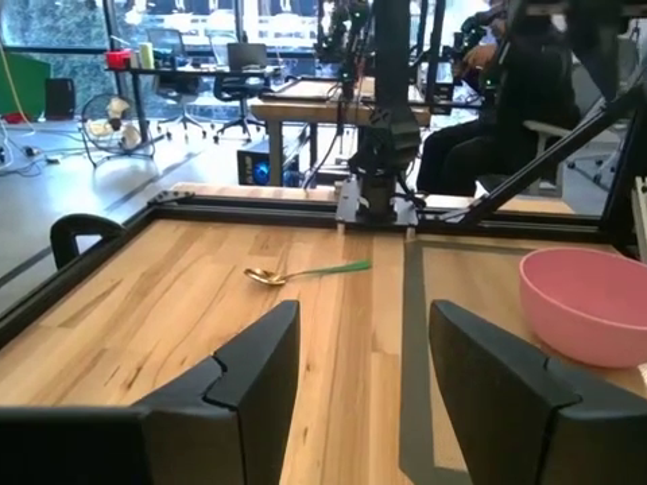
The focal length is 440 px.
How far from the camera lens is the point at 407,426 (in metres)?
0.35

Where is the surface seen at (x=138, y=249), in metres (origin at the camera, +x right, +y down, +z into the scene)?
(-0.268, 0.011, 0.633)

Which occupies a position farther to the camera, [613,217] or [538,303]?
[613,217]

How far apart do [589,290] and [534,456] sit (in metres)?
0.47

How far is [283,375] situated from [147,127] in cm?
464.6

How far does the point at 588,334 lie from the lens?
0.35m

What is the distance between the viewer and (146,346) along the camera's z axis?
0.44m

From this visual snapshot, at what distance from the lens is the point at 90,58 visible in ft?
13.77

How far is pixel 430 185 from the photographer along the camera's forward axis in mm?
2228

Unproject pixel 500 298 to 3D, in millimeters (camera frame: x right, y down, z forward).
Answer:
(214, 68, 523)

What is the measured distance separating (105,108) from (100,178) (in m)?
0.98

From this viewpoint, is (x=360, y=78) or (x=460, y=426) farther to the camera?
(x=360, y=78)

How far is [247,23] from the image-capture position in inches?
147.64

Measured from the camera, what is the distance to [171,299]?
1.694 feet

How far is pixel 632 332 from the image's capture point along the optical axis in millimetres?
339

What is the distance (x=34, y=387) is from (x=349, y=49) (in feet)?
1.81

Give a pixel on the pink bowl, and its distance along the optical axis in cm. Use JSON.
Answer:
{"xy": [601, 303], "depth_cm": 45.6}

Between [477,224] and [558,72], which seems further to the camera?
[558,72]
